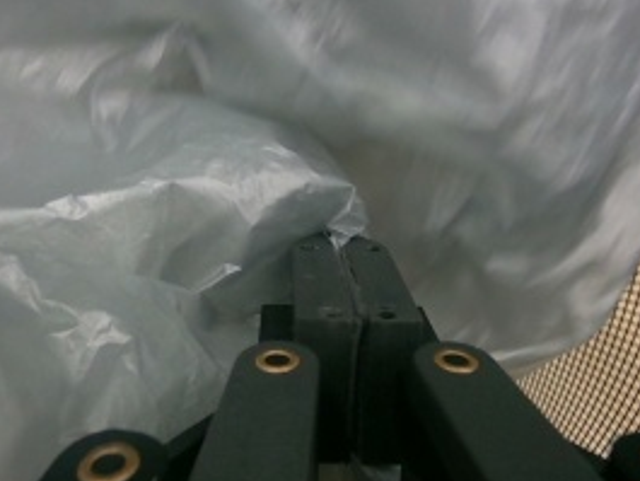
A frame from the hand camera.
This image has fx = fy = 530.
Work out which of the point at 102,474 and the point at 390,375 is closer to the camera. The point at 102,474.
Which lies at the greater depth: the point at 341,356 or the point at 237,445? The point at 341,356.
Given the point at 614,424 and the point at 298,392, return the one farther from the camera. The point at 614,424 is more distant.
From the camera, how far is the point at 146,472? Its depth is about 5.9 cm.
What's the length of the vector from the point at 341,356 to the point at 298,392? Looks like 1.9 cm.
